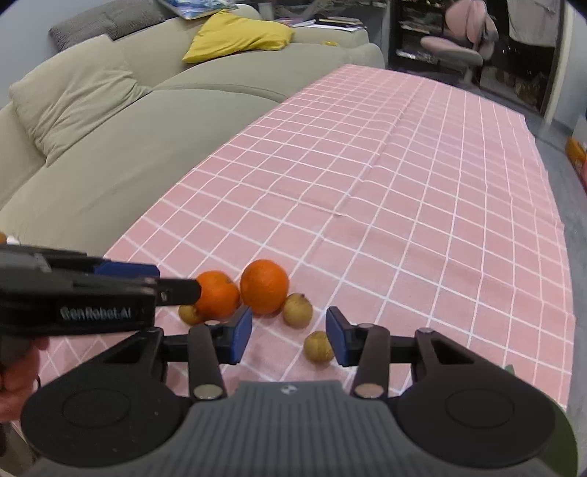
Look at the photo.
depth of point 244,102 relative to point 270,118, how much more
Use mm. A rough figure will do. 98
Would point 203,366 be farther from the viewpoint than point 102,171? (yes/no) no
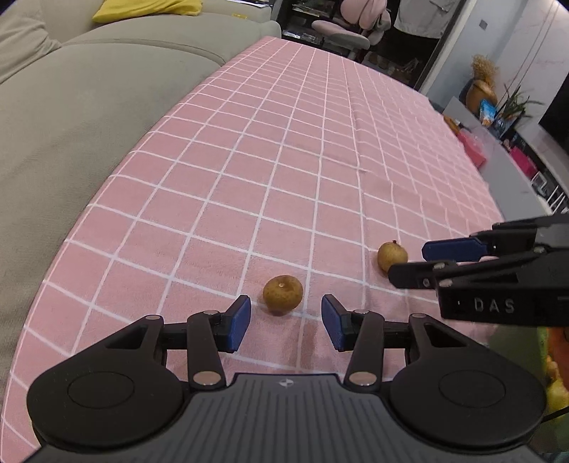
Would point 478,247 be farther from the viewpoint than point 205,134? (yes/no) no
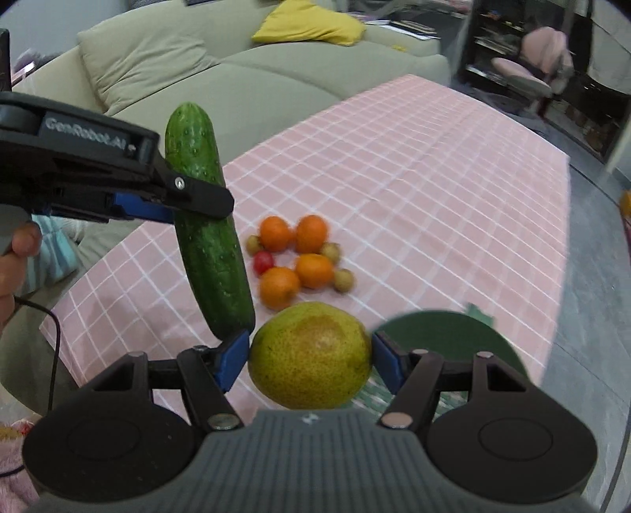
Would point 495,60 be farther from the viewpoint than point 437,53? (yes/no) yes
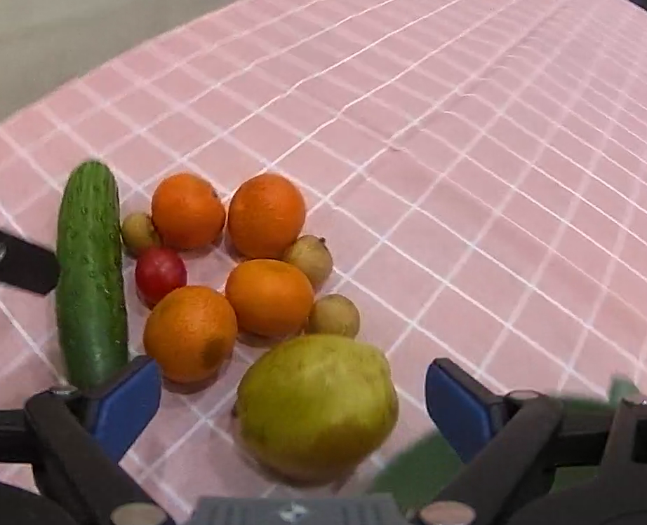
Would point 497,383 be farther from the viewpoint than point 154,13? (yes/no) no
